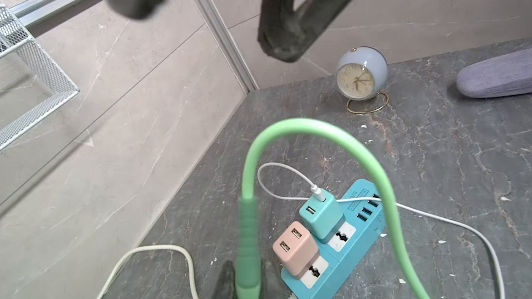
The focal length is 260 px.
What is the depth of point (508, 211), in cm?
26.4
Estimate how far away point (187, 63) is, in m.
0.71
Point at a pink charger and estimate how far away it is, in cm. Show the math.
Pixel: (296, 250)
Endpoints: (281, 234), (310, 263)
Span in the image = sqrt((310 - 281)^2 + (263 - 234)^2) = 41 px
True span: about 4.3 cm
Depth = focal length * true span / span in the image = 260 * 4.3 / 41 = 27.3 cm
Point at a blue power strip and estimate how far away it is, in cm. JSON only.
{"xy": [364, 216], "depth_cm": 30.6}
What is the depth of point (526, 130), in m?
0.31
